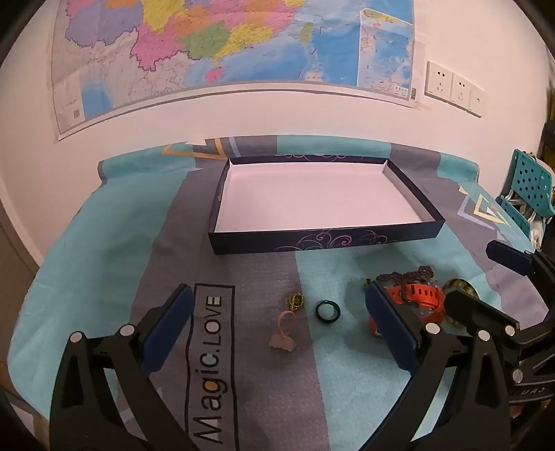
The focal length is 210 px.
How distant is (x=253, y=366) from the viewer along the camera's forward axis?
134 mm

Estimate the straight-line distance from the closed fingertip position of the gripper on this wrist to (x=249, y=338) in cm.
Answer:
6.6

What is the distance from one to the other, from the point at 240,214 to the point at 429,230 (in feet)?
0.814

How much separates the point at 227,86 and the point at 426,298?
425 millimetres

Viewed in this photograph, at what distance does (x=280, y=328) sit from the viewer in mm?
161

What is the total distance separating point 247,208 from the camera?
0.914 feet

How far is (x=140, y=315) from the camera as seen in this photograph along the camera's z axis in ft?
0.510

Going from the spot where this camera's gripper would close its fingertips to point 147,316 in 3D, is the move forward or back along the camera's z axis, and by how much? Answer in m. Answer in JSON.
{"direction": "back", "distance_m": 0.061}

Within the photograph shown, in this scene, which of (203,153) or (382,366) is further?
(203,153)

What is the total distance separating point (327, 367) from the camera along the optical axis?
0.133m

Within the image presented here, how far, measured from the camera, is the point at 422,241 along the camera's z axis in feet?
0.773

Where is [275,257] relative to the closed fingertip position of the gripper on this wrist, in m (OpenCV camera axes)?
(-0.003, 0.001, 0.089)

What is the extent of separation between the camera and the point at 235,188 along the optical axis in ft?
1.031

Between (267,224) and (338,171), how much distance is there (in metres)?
0.182

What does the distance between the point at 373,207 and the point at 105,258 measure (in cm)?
37.3

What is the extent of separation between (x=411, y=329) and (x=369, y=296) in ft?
0.119

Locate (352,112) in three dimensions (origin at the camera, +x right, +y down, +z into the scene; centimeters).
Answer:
(14.9, -22.6, 37.4)

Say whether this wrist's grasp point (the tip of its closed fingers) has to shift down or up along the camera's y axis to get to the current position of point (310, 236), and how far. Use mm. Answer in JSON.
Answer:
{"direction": "up", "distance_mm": 22}

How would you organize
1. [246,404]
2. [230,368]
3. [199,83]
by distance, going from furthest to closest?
[199,83], [230,368], [246,404]

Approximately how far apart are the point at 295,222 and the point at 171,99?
0.344m

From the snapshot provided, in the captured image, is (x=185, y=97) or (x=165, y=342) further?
(x=185, y=97)

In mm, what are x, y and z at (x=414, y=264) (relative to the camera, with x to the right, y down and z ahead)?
(156, 47, 207)

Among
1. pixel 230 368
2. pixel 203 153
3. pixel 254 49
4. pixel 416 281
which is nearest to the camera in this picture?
pixel 230 368

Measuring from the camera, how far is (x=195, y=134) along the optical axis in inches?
15.12

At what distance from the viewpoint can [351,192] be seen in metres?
0.313

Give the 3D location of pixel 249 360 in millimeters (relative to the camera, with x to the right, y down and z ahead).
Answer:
(-22, 104, 138)
